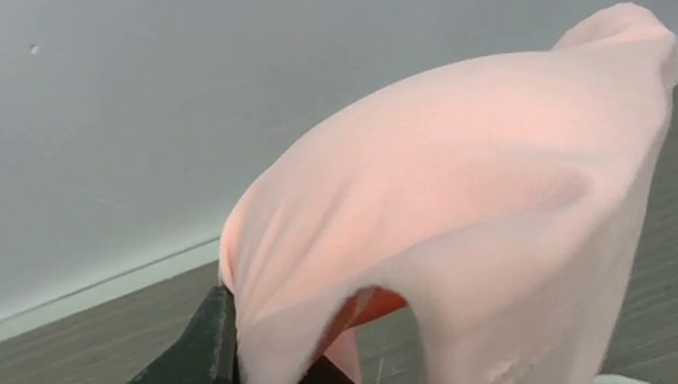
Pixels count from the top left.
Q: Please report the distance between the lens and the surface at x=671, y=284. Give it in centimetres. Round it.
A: That's 48 cm.
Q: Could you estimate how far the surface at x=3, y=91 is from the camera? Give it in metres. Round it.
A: The surface at x=3, y=91 sits about 0.41 m away.
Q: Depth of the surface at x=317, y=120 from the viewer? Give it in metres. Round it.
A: Its depth is about 0.52 m.
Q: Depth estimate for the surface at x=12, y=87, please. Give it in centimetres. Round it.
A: It's 41 cm away.
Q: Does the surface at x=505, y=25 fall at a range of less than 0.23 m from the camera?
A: No
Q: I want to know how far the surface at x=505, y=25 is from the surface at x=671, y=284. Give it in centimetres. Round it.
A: Somewhere around 22 cm.
